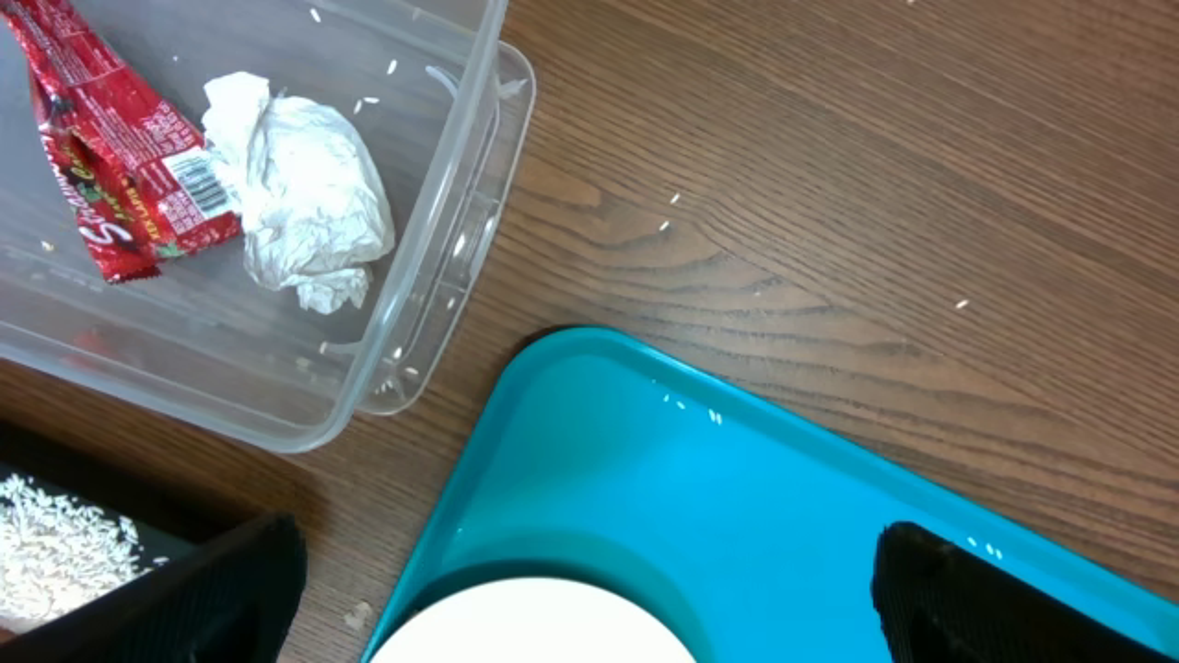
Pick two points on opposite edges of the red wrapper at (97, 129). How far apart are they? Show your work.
Actual span ≈ 5.1 cm
Edges: (47, 152), (163, 101)
Span in the image = sqrt((163 - 47)^2 + (152 - 101)^2) = 127 px
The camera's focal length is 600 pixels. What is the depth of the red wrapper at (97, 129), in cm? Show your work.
Distance from the camera = focal length * actual span / span in the image = 600 * 5.1 / 127 = 24.1 cm
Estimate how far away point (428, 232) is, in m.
0.285
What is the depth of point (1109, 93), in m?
0.315
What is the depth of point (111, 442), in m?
0.297
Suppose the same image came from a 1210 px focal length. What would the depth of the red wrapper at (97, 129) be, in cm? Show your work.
Distance from the camera = focal length * actual span / span in the image = 1210 * 5.1 / 127 = 48.6 cm
